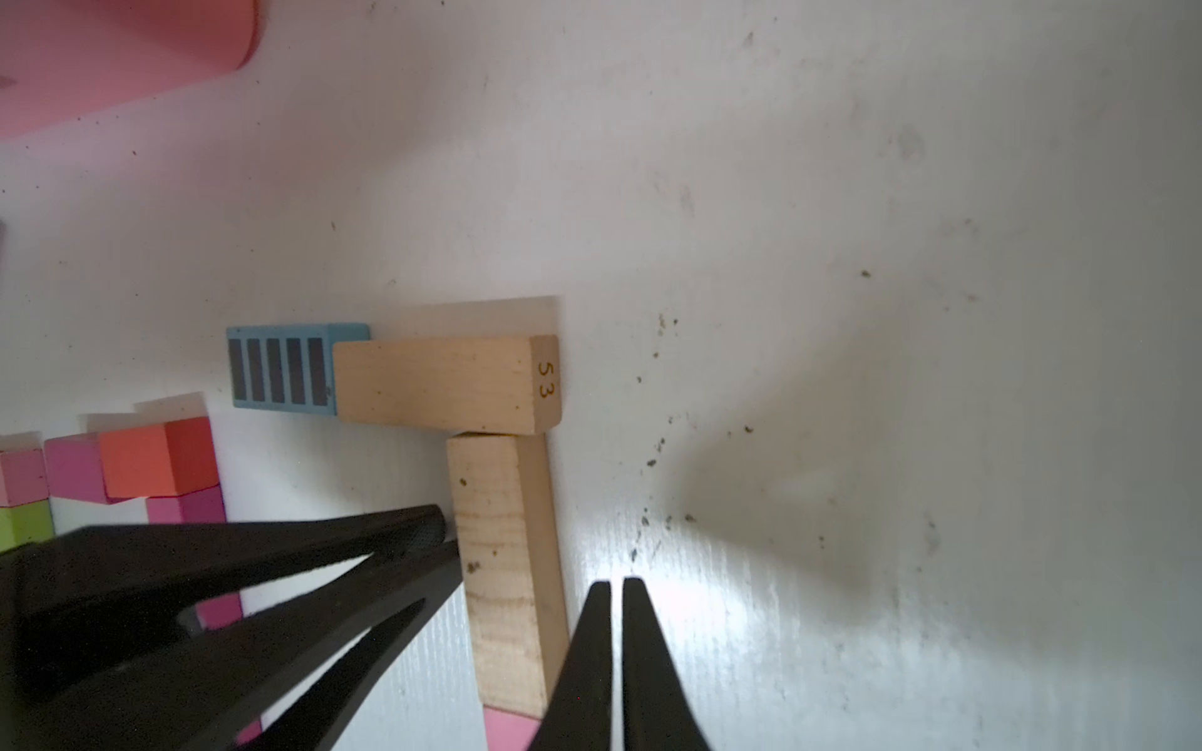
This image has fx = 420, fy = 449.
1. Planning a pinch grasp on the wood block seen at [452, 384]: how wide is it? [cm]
Roughly 2.5 cm
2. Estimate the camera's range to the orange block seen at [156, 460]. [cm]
Roughly 18.0 cm
